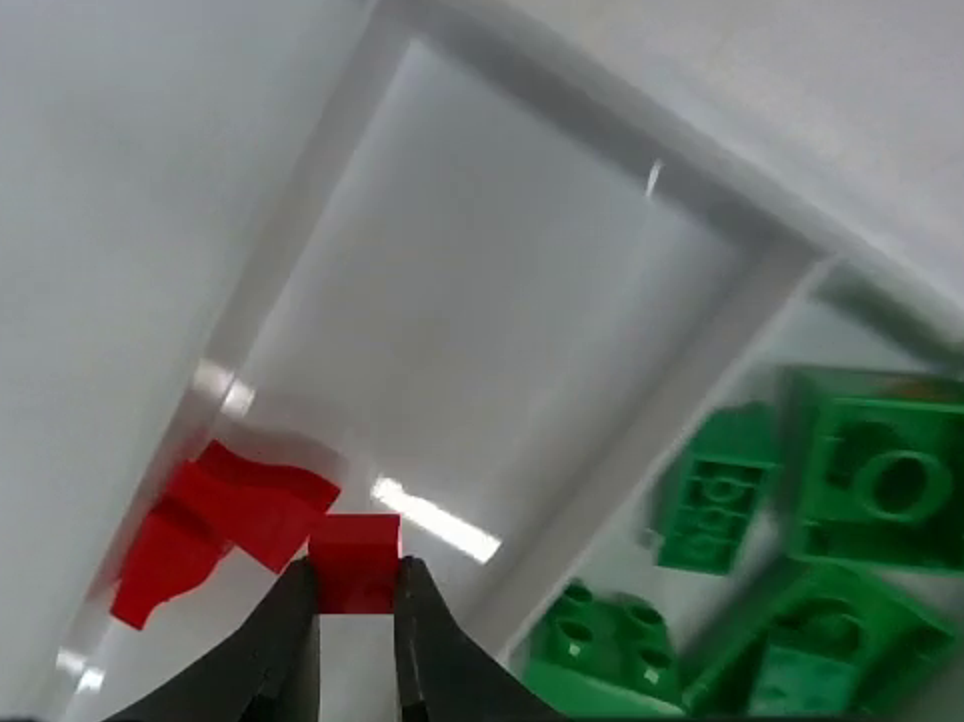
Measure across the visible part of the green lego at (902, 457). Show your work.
Actual size ≈ 3.4 cm
Edges: (894, 564), (909, 377)
Size in the image = √((909 − 894)² + (564 − 377)²) = 188 px
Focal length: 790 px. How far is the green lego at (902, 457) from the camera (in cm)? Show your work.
Distance from the camera = focal length × actual size ÷ size in the image = 790 × 3.4 ÷ 188 = 14.3 cm
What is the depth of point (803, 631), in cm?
16.0
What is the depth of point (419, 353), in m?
0.170
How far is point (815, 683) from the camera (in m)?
0.156
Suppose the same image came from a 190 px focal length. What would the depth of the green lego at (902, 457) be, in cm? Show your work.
Distance from the camera = focal length × actual size ÷ size in the image = 190 × 3.4 ÷ 188 = 3.4 cm
